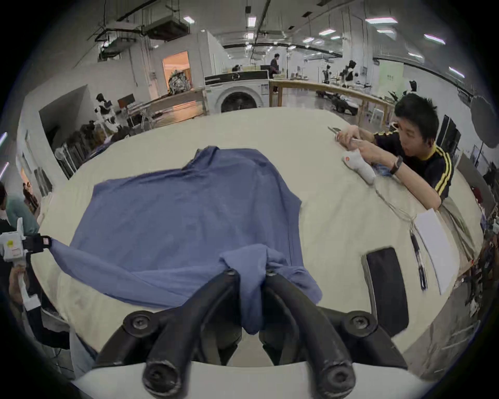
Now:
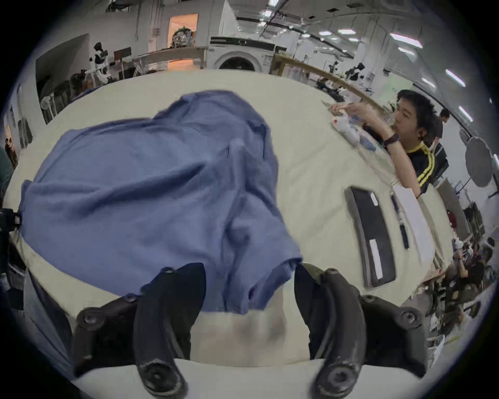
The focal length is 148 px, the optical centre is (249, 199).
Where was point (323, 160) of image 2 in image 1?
[340, 225]
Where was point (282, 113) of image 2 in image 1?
[294, 169]
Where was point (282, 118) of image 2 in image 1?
[295, 178]
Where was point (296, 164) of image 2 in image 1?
[315, 243]
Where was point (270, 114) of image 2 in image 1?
[283, 177]
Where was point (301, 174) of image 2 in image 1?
[320, 254]
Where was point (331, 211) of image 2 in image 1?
[347, 284]
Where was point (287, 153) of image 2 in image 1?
[305, 232]
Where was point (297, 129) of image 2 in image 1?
[312, 190]
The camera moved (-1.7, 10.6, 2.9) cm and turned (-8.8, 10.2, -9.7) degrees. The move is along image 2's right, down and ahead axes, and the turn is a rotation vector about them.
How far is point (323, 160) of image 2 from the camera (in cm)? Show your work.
In image 1: (340, 225)
Lens distortion: too large to triangulate
Depth by eye ≈ 24.4 cm
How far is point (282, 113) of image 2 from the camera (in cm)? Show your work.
In image 1: (294, 169)
Lens distortion: too large to triangulate
Depth by eye ≈ 33.4 cm
